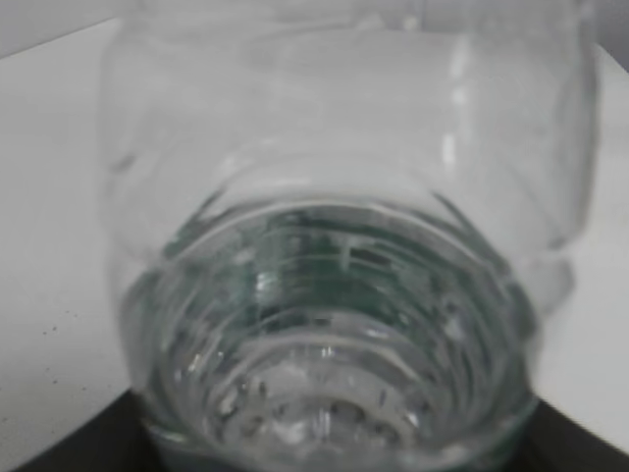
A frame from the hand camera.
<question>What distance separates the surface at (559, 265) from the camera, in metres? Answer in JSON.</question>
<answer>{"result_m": 0.237}</answer>
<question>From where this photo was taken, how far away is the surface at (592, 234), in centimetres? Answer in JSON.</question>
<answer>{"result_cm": 25.7}</answer>
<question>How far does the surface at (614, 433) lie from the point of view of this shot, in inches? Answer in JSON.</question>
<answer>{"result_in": 6.5}</answer>
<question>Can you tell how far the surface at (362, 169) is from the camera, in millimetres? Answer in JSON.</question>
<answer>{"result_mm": 308}</answer>
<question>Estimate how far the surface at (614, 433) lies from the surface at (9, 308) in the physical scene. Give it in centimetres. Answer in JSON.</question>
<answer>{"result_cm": 22.5}</answer>
